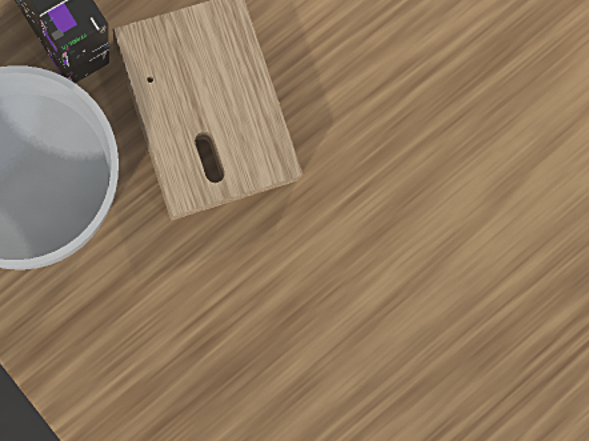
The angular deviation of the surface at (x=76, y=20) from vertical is 90°.
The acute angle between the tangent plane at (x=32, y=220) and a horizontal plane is 0°.
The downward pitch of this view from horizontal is 80°.
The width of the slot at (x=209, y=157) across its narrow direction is 0.012m.
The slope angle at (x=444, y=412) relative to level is 0°.
